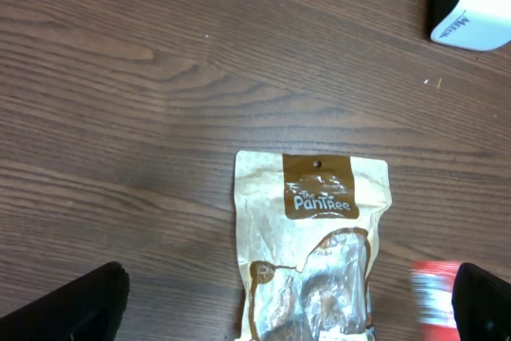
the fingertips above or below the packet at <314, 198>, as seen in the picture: below
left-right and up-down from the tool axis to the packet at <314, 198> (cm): right 2.6, then down 7.9
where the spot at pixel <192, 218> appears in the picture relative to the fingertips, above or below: above
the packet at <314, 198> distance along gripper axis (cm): 18.0
